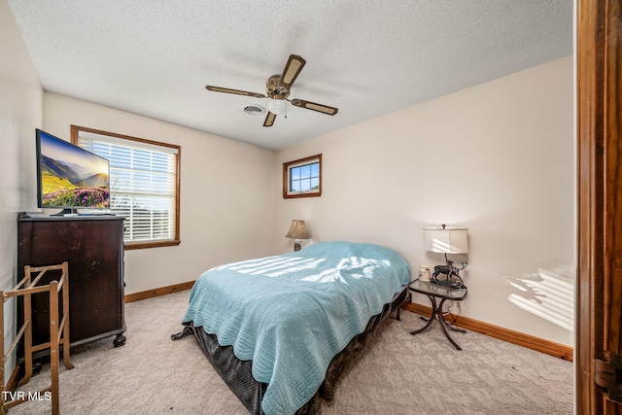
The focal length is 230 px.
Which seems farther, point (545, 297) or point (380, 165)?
point (380, 165)

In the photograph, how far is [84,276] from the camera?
1.87 meters

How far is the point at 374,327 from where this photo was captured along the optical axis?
2.03m

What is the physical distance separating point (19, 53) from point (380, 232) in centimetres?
382

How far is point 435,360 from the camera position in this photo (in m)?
1.88

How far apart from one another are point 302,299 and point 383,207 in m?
2.04

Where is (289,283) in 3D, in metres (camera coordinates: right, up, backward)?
(-0.18, -0.62, -1.84)

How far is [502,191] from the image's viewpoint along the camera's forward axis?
2.25 meters

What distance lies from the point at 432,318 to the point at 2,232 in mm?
3426

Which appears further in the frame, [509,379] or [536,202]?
[536,202]

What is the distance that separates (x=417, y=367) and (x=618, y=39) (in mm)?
2104

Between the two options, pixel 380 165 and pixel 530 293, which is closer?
pixel 530 293

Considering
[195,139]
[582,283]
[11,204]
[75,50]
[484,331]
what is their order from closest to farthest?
1. [582,283]
2. [11,204]
3. [75,50]
4. [484,331]
5. [195,139]

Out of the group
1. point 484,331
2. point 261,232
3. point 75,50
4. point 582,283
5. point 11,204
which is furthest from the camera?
point 261,232

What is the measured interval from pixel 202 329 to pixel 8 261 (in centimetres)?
138

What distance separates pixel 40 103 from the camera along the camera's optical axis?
2336 millimetres

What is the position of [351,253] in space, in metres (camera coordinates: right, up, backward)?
(0.52, -0.59, -2.91)

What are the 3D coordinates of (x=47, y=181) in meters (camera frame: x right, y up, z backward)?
(-2.06, 0.20, -1.76)

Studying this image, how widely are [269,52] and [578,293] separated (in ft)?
7.38

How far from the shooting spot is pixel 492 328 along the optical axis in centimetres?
225

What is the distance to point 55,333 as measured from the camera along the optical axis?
1408 millimetres

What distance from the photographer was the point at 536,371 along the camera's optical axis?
1.75m

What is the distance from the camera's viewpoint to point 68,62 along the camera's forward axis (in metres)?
2.05
